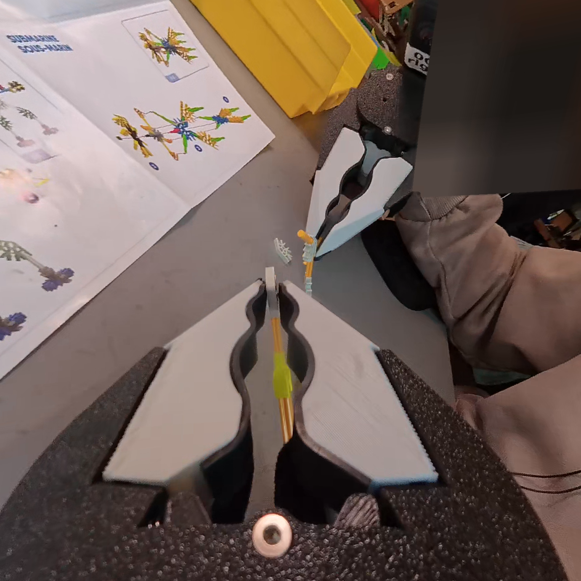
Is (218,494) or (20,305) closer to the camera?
(218,494)

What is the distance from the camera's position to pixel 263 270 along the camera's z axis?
25.5 cm

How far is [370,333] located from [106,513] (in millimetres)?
280

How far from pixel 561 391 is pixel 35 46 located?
46.5 centimetres

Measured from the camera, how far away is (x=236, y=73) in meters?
0.410

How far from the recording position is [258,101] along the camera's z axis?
1.355ft

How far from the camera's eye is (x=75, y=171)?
188 millimetres

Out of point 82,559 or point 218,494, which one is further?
point 218,494

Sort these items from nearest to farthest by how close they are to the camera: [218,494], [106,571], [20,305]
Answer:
[106,571] < [218,494] < [20,305]

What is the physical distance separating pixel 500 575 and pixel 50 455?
3.21 inches

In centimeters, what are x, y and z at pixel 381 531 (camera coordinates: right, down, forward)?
(1.4, 3.8, 5.0)

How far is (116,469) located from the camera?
0.200 feet

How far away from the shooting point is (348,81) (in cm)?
56.6

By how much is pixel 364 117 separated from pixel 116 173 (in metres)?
0.190

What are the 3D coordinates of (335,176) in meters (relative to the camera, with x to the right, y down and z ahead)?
(0.034, -0.089, 0.279)

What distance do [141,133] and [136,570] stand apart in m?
0.261

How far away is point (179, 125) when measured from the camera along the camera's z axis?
278 mm

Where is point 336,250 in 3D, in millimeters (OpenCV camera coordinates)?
(45, -39, 355)

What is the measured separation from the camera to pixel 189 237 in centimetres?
22.1

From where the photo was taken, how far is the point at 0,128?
171mm

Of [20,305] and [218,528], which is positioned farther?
[20,305]

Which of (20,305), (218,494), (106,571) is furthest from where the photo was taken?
(20,305)

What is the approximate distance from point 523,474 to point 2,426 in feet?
1.115
